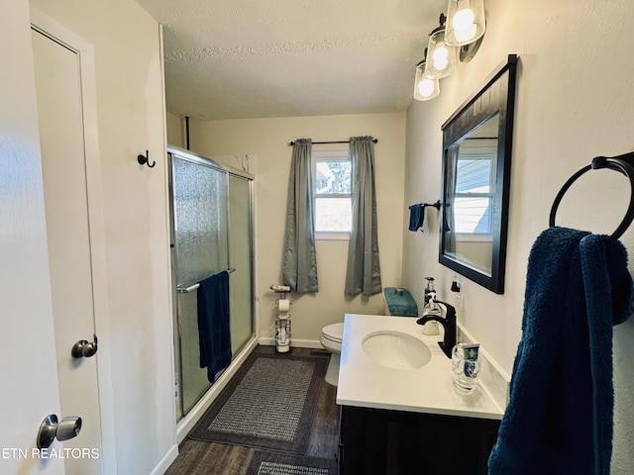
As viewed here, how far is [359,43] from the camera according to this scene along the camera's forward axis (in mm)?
1609

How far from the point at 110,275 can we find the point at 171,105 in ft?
6.41

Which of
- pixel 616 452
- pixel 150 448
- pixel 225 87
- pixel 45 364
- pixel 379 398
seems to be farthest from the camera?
pixel 225 87

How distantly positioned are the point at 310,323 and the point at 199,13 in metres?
2.63

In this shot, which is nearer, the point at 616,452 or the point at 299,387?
the point at 616,452

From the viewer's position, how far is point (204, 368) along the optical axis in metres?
2.07

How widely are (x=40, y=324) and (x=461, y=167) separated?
155 cm

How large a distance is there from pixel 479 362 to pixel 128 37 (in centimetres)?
199

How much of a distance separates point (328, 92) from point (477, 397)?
221 cm

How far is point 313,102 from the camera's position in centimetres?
247

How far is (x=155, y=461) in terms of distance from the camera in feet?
4.86

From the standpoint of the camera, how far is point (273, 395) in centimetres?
221

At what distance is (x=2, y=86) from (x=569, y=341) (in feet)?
3.77

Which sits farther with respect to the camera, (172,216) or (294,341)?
(294,341)

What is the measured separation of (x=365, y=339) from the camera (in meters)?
1.41

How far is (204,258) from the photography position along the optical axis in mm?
2041

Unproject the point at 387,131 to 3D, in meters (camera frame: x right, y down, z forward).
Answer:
(0.69, -1.03, 2.72)

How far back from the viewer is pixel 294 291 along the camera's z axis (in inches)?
115

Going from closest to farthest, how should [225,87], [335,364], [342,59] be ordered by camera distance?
[342,59]
[225,87]
[335,364]

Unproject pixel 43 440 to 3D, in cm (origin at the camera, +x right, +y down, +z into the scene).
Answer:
(-60, 45, 61)

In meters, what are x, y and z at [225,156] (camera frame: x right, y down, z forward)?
(-0.96, -0.85, 2.94)

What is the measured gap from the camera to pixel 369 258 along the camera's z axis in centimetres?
273

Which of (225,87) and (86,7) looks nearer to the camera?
(86,7)
